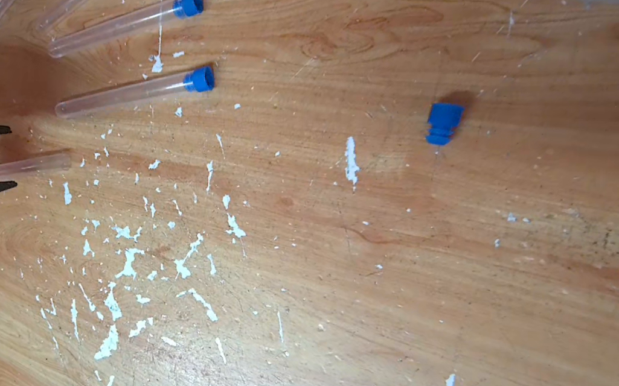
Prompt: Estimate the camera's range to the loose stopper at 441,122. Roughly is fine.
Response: 27 cm from the camera.

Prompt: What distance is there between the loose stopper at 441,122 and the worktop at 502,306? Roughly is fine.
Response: ~10 cm

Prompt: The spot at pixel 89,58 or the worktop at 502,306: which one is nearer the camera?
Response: The worktop at 502,306, by the look of it.

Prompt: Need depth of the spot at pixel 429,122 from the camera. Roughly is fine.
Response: The camera is 27 cm from the spot at pixel 429,122.

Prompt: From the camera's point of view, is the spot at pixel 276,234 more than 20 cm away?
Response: yes

